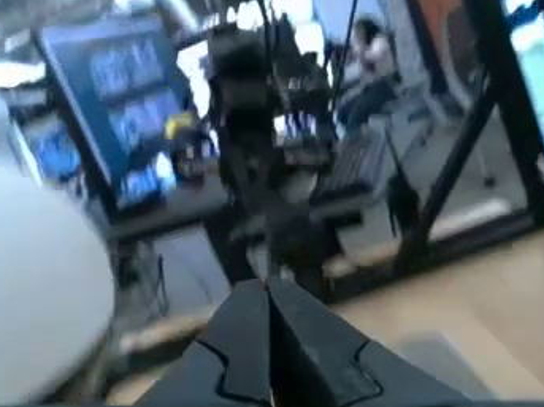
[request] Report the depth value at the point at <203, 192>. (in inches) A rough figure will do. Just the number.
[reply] 53
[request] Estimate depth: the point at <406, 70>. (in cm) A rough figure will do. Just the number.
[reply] 360
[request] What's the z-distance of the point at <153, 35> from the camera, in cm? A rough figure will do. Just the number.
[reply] 165
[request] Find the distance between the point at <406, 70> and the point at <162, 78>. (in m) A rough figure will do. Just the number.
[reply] 2.38
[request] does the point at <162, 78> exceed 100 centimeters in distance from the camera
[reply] yes
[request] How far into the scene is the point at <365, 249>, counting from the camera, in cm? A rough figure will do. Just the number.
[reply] 93
